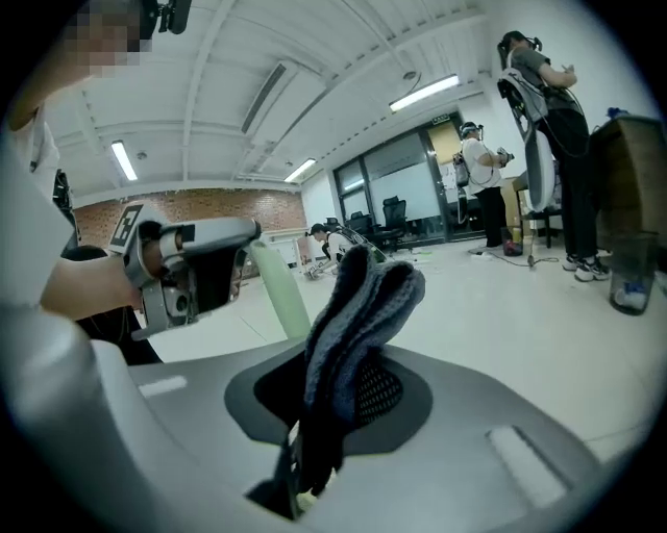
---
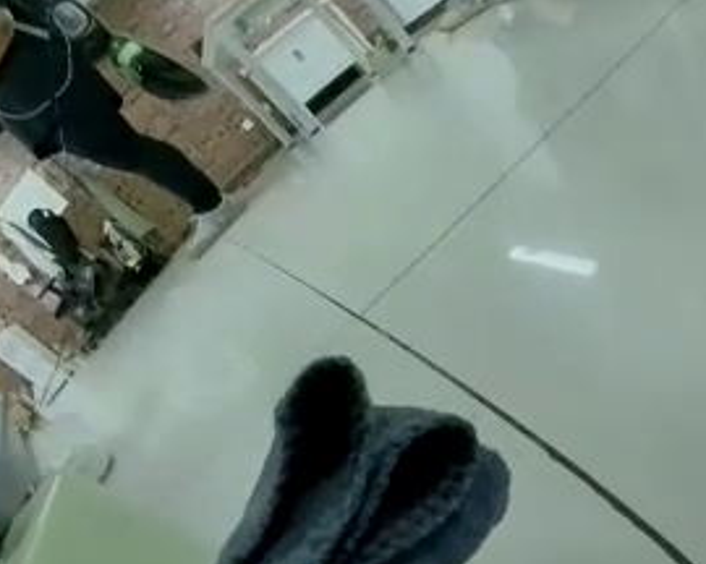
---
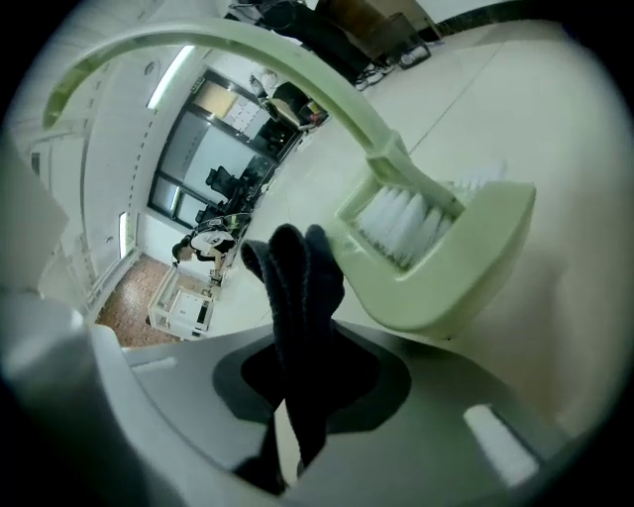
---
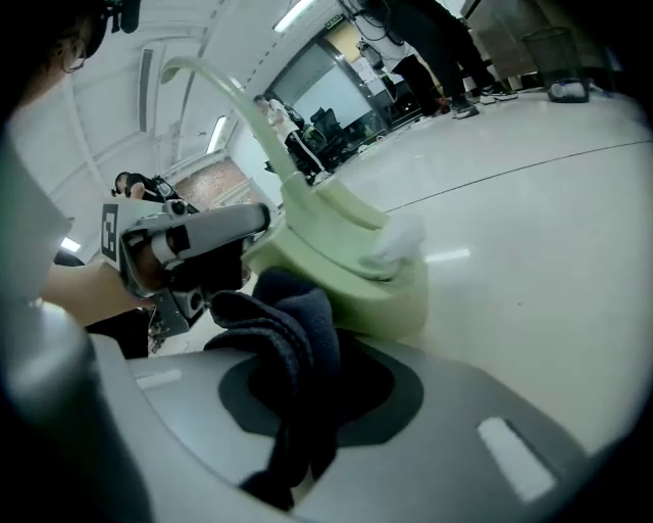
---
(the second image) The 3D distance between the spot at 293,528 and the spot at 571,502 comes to 0.10 m.
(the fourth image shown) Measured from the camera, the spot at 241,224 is 0.12 m away.
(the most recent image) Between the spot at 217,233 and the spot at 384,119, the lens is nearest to the spot at 217,233.
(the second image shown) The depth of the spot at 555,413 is 0.14 m.
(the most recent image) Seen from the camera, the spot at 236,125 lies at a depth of 3.10 m.
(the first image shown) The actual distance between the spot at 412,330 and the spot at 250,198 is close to 4.75 m.
